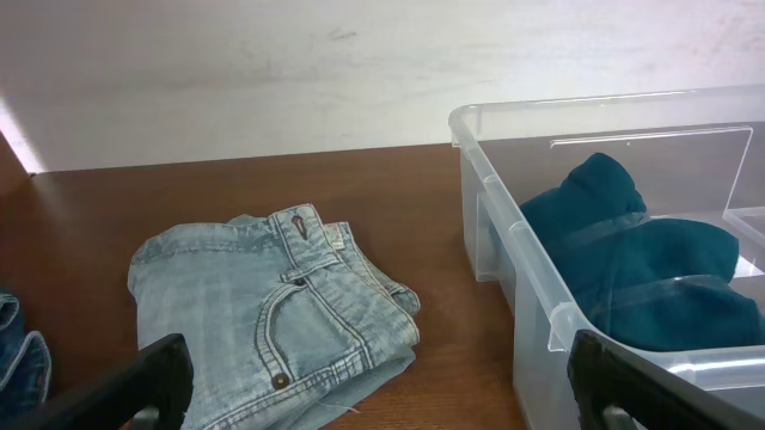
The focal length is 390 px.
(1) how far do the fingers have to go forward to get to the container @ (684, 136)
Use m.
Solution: Close to 0.283 metres.
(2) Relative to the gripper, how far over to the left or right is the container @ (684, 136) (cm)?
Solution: From here, 28.0 centimetres right.
